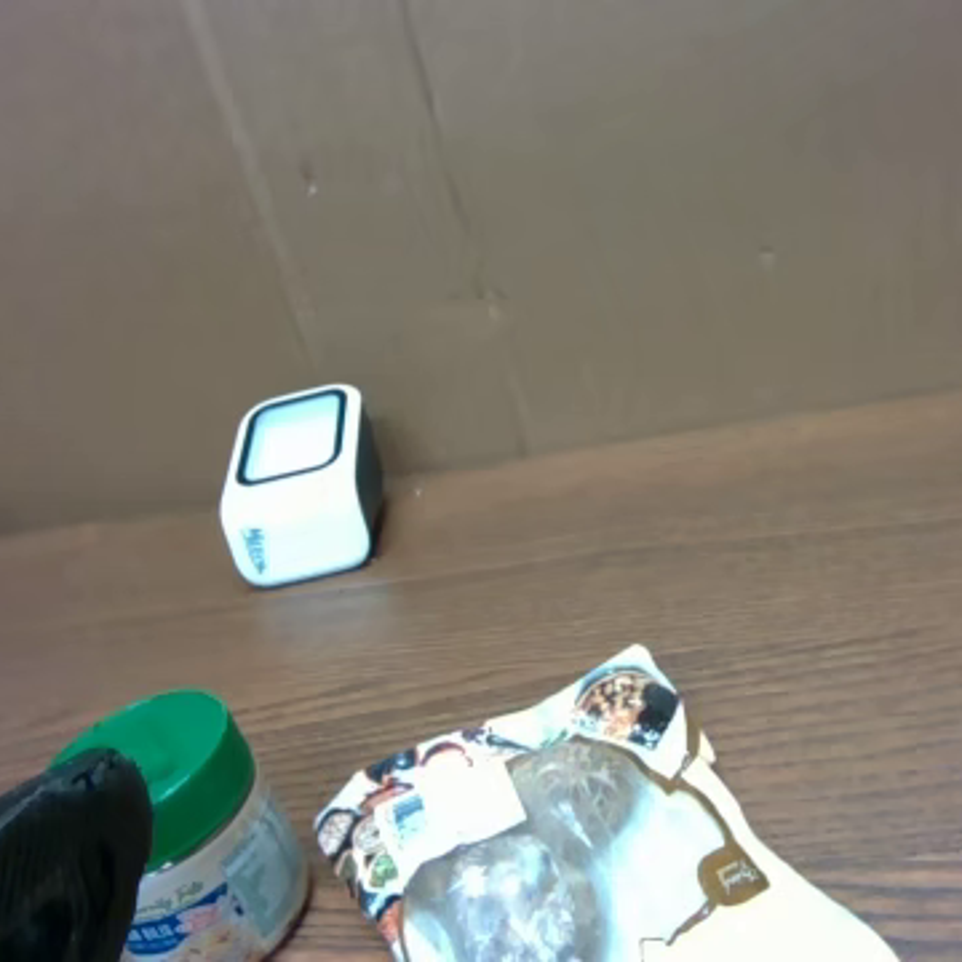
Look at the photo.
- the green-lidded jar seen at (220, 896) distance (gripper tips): 24.3cm
